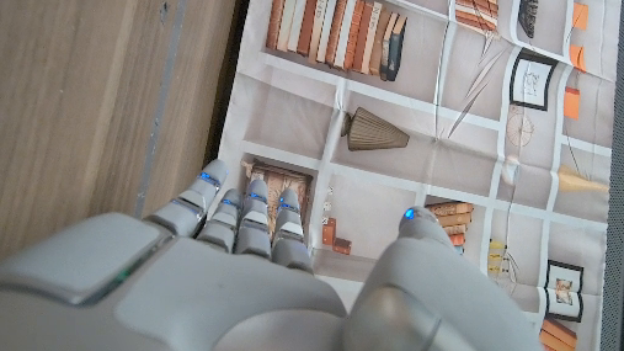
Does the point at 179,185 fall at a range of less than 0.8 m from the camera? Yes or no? yes
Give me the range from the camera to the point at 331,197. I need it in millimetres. 505 mm
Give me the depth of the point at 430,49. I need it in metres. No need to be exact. 0.55 m
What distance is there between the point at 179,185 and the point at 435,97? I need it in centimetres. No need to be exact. 49 cm
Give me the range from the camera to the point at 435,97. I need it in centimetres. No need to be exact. 55 cm
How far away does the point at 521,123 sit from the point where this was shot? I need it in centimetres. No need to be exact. 59 cm
